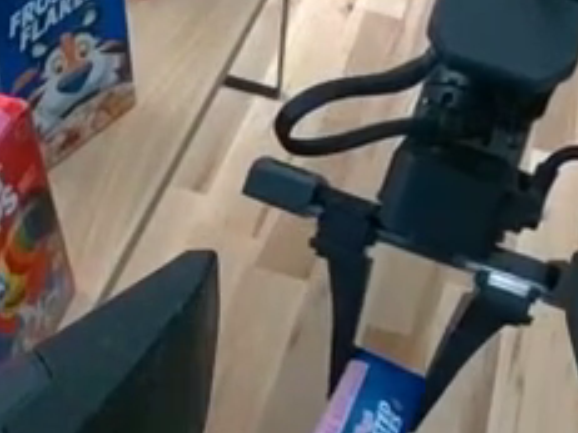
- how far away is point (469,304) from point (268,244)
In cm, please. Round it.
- 22 centimetres
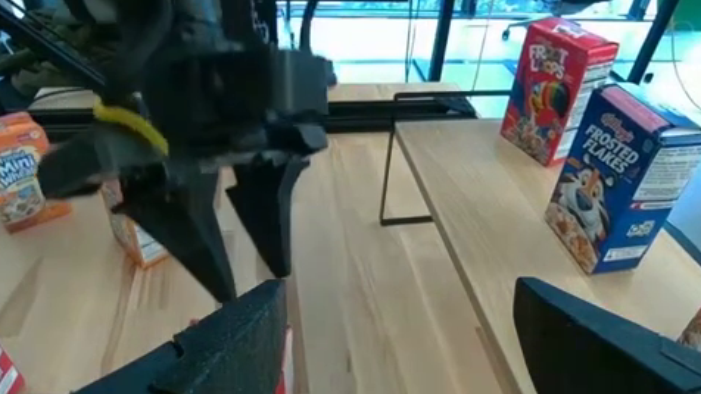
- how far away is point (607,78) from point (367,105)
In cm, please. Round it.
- 47 centimetres
